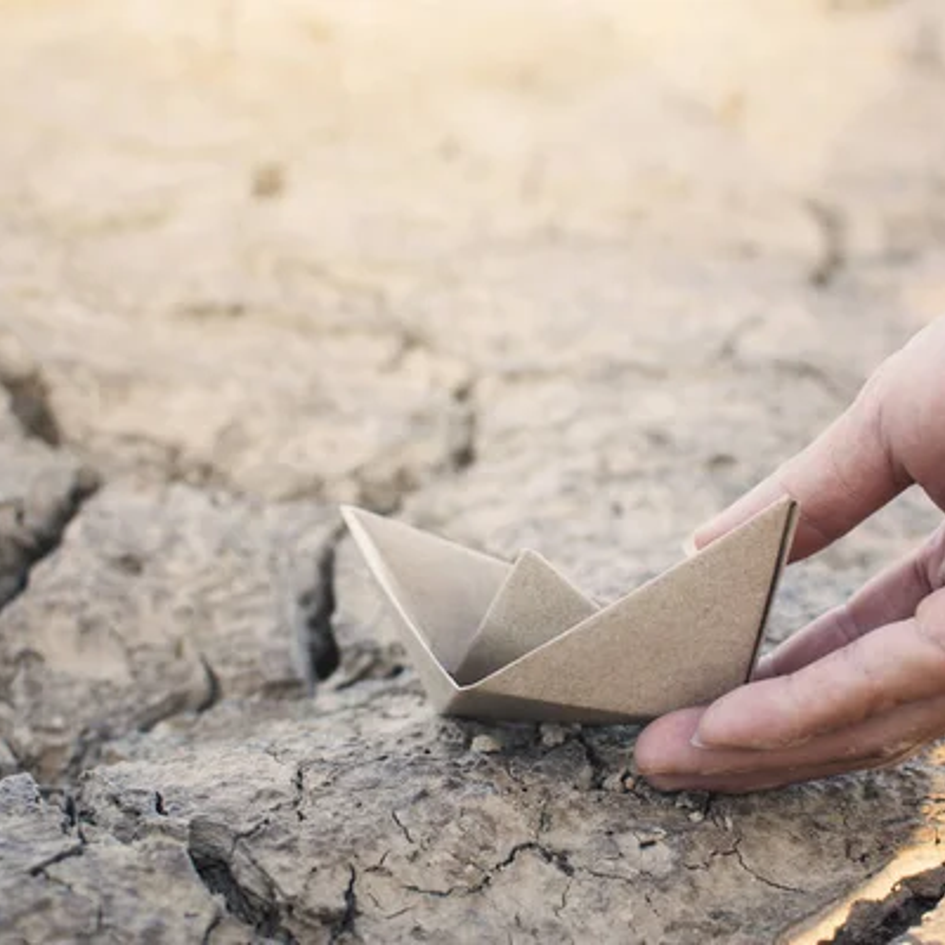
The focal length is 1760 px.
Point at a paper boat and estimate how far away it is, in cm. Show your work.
Pixel: (575, 636)
Opposite edges: (400, 622), (764, 622)
Size in the image = 764 − 400 = 364 px
True size ≈ 8.0 cm
Distance = focal length × true size / size in the image = 1760 × 8.0 / 364 = 38.7 cm
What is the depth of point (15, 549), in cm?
51.7
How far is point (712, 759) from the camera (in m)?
0.378
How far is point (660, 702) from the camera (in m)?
0.390
